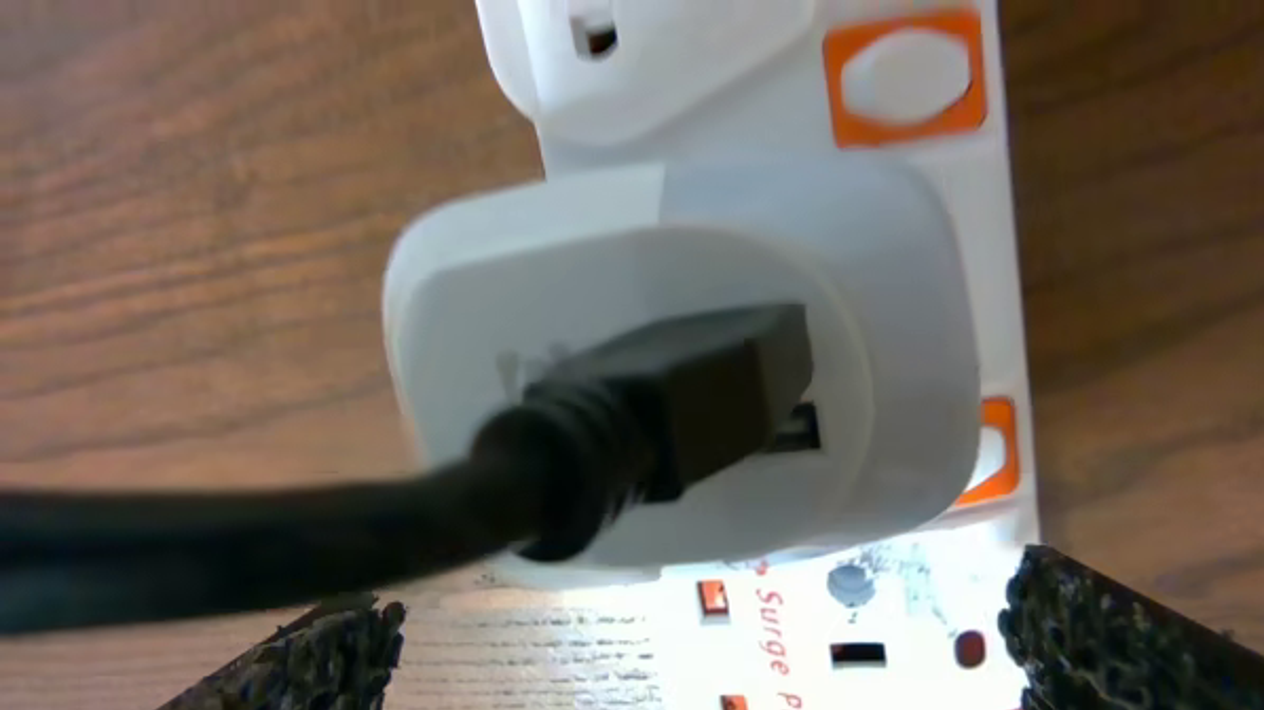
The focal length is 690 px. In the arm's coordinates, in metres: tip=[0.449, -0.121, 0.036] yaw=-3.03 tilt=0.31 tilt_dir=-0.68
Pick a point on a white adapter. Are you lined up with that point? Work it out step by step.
White adapter: pixel (552, 263)
Where the gripper would land: (695, 562)
Error right in the image: about -0.008 m
Error up in the image: about 0.051 m
Image right, in the arm's axes = (cos(yaw), sin(yaw)) = (cos(-3.03), sin(-3.03)) = (-0.994, -0.111)
Image up, in the arm's axes = (-sin(yaw), cos(yaw)) = (0.111, -0.994)
Move = error right * image right + error up * image up = -0.008 * (-0.994, -0.111) + 0.051 * (0.111, -0.994) = (0.014, -0.050) m
Goal = tip + move = (0.449, -0.121) + (0.014, -0.050) = (0.463, -0.171) m
Length of the move = sqrt(0.014^2 + (-0.050)^2) = 0.052 m
Lined up (within 0.02 m)? 0.052 >= 0.02, so no
